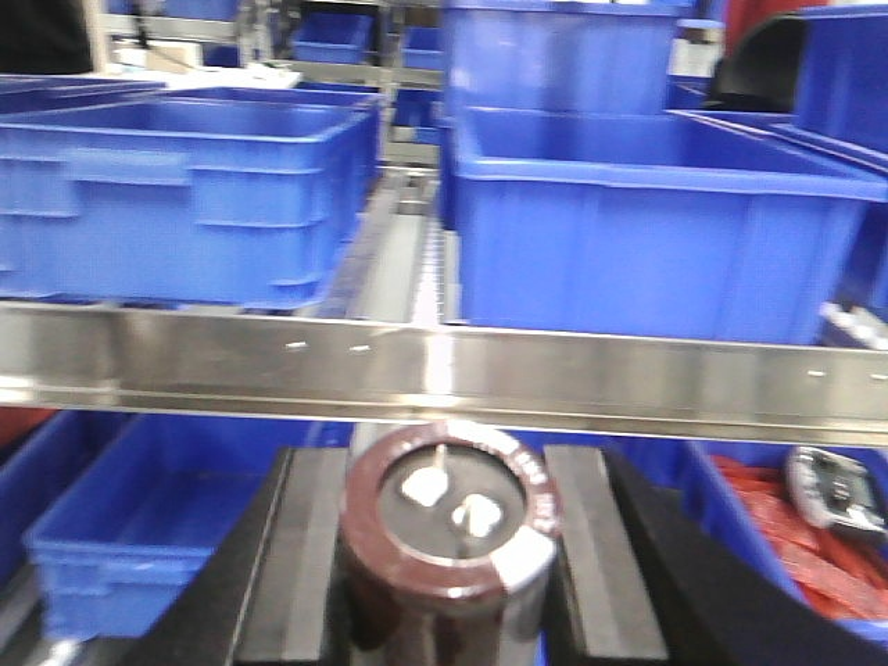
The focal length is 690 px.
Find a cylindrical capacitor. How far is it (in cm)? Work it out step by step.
Pixel: (451, 507)
Edge pixels: (344, 543), (555, 543)
Span in the image = 555 - 344 = 211 px
Actual span: about 2.6 cm
Depth = focal length * actual span / span in the image = 690 * 2.6 / 211 = 8.5 cm
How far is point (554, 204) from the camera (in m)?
0.567
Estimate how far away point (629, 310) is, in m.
0.618
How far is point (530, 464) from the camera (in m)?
0.097
